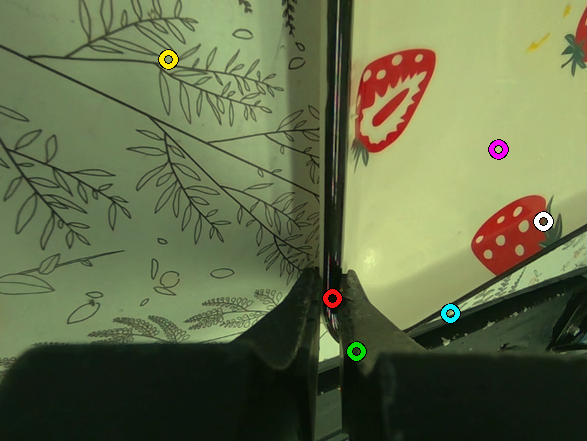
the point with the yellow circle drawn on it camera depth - 93 millimetres
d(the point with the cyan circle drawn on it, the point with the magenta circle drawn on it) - 106 millimetres
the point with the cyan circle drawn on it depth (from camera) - 230 millimetres
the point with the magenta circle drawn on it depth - 173 millimetres
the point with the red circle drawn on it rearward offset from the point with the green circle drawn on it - 64 millimetres
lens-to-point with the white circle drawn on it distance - 232 millimetres
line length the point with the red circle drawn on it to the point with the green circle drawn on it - 65 millimetres
